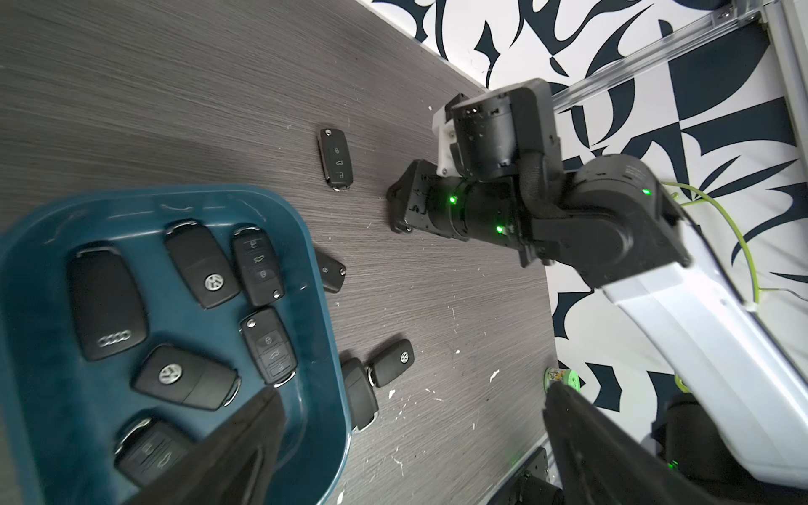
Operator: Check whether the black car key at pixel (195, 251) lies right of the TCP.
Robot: No
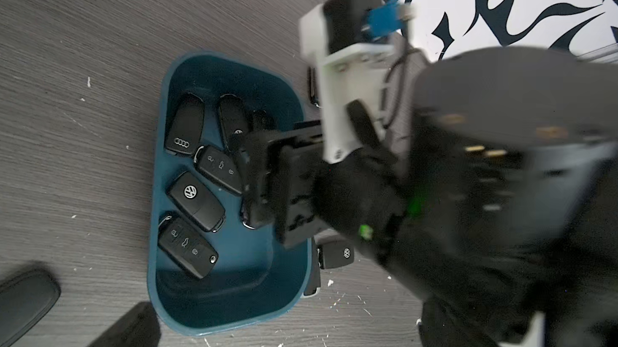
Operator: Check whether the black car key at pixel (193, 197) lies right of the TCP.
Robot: No
